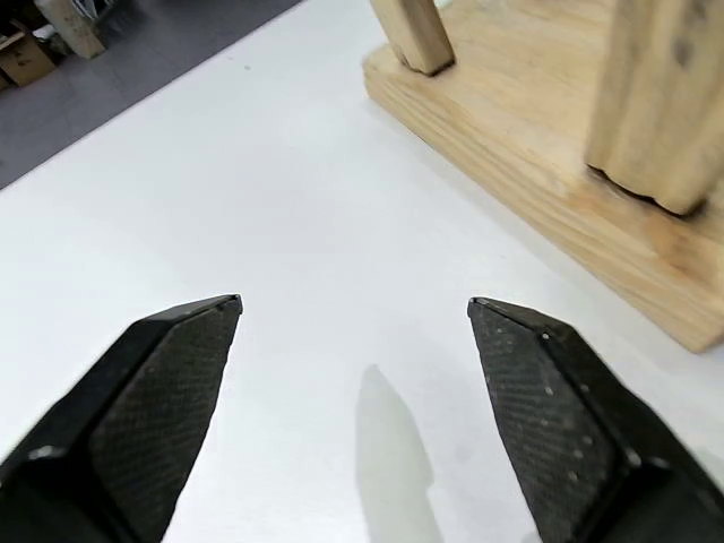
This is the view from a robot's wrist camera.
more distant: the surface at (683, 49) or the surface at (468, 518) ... surface at (468, 518)
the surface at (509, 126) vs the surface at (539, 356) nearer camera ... surface at (539, 356)
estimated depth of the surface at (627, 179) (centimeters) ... 12
